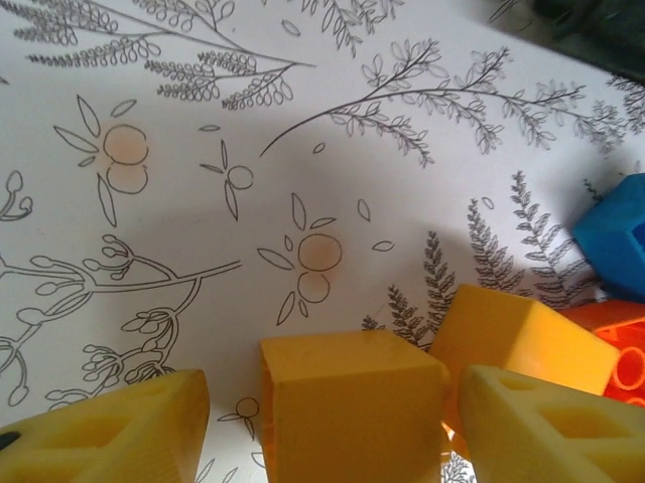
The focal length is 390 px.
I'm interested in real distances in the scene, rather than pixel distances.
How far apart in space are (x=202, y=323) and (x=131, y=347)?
0.018 meters

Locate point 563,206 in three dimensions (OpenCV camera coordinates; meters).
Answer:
(0.082, -0.012, 0.135)

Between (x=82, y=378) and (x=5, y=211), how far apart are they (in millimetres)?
45

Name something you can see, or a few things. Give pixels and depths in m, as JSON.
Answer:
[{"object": "table", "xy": [302, 122], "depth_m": 0.110}, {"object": "yellow brick", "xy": [353, 397], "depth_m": 0.082}]

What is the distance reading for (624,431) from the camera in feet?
0.208

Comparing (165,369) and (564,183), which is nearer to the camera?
(165,369)

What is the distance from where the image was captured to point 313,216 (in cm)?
11.2

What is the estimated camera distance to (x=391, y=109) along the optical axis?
11.7 cm

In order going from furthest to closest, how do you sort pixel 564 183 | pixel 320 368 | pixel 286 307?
pixel 564 183 → pixel 286 307 → pixel 320 368

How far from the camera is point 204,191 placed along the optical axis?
10.4cm

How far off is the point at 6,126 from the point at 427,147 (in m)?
0.111

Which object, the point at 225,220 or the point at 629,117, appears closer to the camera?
the point at 225,220

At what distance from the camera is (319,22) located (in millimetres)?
111

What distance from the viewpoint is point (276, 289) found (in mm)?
110

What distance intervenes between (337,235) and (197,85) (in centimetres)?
5.6

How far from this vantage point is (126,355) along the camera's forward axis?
0.100m

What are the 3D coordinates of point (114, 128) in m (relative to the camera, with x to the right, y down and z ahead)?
(-0.053, -0.029, 0.098)

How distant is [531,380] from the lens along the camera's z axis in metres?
0.080
